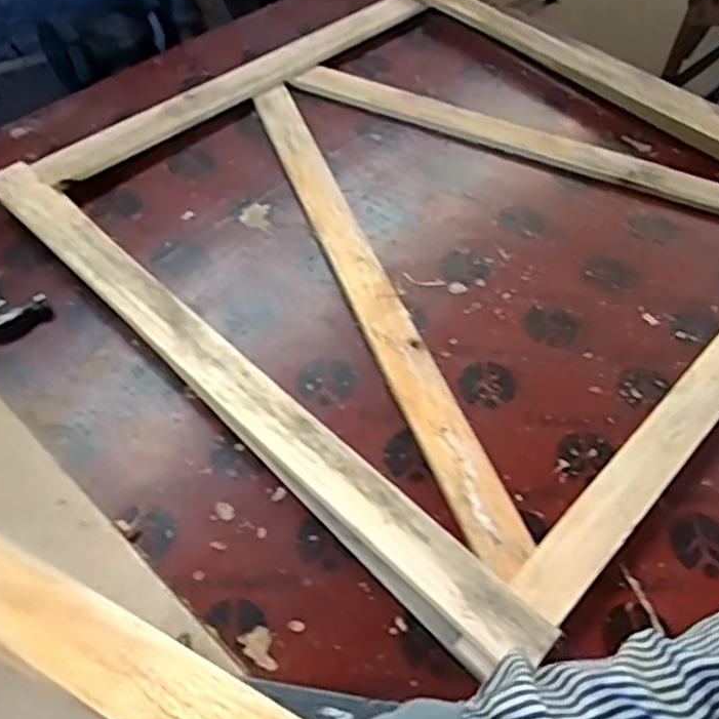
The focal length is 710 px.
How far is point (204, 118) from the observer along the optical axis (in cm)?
116.3

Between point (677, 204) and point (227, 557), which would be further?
point (677, 204)

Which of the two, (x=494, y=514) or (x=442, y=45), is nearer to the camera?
(x=494, y=514)

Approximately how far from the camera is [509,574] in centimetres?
70.4

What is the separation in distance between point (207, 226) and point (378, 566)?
1.878 feet

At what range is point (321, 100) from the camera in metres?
1.224

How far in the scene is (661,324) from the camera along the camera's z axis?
922mm

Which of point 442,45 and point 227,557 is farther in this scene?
point 442,45

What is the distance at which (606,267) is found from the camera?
987 mm

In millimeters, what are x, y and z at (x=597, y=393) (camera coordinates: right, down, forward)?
(292, 41, 855)

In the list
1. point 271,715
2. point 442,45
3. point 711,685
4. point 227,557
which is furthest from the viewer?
point 442,45

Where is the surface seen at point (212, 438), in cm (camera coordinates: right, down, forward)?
(-16.6, 8.9, 81.8)

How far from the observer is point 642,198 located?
1073mm

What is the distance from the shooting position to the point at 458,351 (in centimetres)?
89.0

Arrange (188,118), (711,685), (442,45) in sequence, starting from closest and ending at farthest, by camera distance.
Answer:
(711,685) → (188,118) → (442,45)

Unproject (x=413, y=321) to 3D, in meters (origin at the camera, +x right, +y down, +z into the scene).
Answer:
(0.071, -0.049, 0.910)

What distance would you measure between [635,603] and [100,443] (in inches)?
23.53

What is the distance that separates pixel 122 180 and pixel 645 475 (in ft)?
2.749

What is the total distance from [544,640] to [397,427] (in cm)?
28.2

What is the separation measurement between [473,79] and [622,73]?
0.272 metres

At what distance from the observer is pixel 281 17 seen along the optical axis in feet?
4.636

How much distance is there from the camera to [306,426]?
0.766m

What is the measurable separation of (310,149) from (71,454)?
595mm
